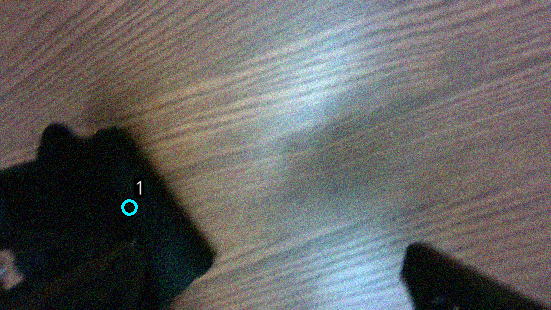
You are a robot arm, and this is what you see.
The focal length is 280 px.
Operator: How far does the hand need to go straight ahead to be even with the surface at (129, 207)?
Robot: 14.9 cm
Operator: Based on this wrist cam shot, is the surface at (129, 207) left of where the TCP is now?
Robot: yes
